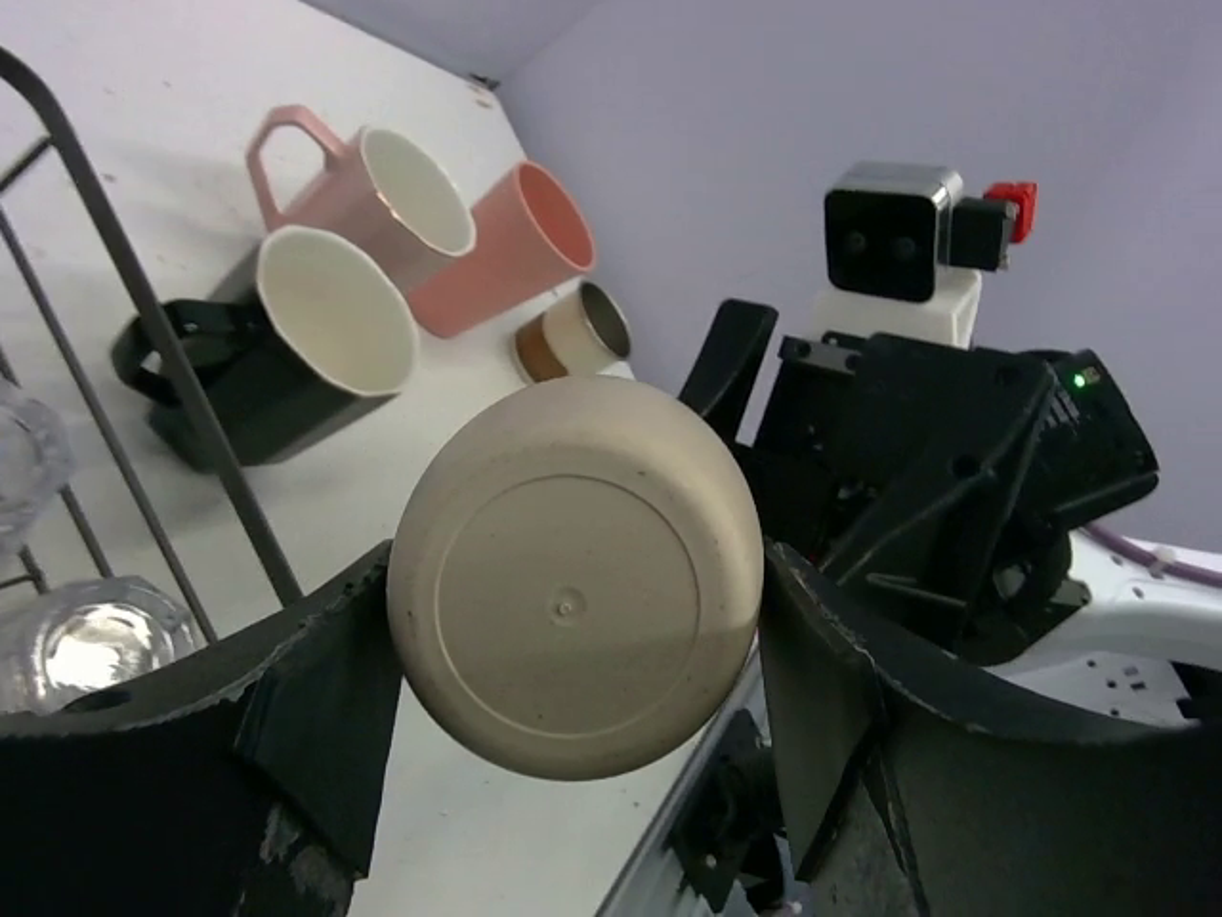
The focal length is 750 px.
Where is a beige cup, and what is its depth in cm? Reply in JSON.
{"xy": [583, 335], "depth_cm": 61.7}
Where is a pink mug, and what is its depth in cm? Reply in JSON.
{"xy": [350, 199], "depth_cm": 38.6}
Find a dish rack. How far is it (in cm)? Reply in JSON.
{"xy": [58, 138], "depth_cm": 24.1}
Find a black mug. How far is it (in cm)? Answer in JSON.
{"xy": [252, 348], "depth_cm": 29.6}
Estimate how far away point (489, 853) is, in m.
0.407
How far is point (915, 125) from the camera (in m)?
0.752
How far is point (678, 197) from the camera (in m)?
0.860
